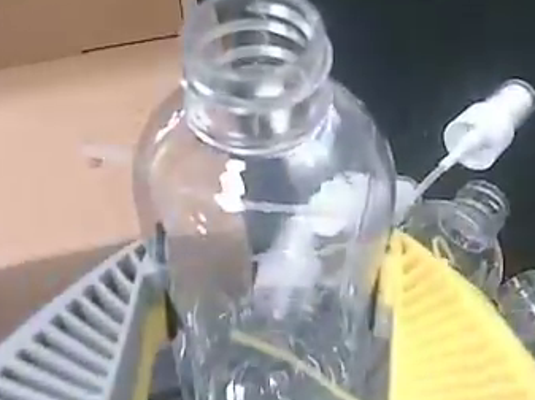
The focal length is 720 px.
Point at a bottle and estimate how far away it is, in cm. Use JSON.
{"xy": [267, 172], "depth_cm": 10.3}
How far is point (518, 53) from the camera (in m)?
0.398
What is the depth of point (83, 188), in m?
0.376
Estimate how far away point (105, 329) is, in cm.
10.4
